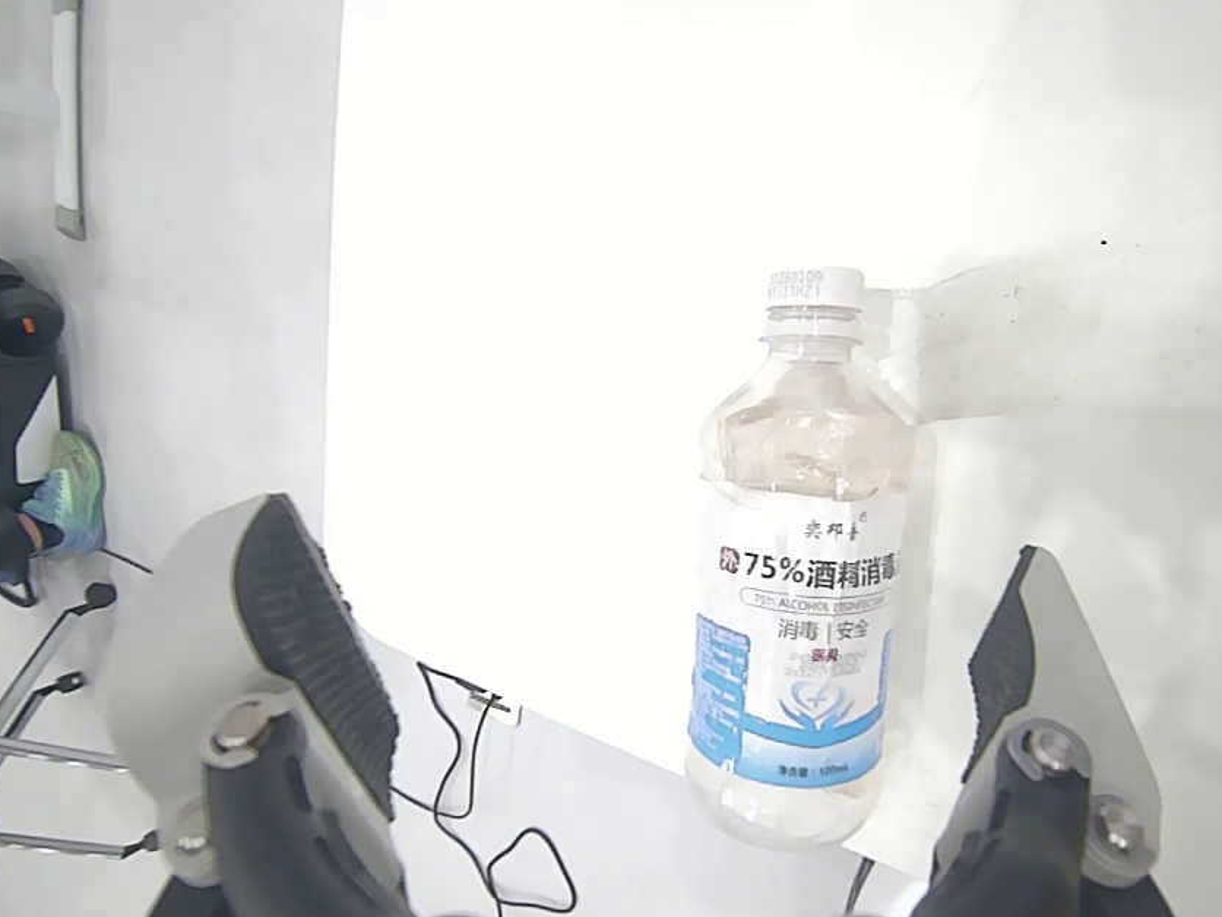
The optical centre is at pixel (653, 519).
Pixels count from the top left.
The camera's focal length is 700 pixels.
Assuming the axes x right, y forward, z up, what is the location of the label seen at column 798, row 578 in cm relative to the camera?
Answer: 3.8, 20.2, -1.7
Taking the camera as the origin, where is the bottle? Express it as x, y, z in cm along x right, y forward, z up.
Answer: 4.0, 19.6, 2.0
